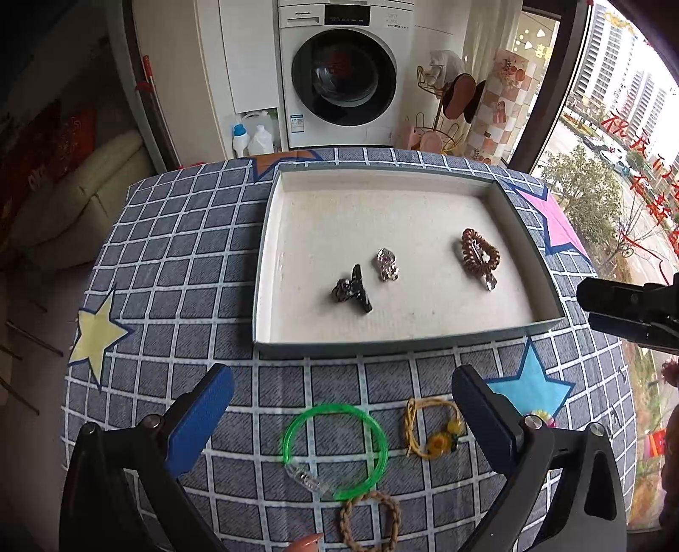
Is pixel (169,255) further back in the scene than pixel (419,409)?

yep

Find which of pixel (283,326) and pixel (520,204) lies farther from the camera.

The farther one is pixel (520,204).

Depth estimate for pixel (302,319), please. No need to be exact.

About 22 centimetres from the camera.

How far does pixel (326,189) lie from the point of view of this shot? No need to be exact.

About 31 centimetres.

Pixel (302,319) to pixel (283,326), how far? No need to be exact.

Looks like 2 centimetres.

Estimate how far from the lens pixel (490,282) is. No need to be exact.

24 centimetres.

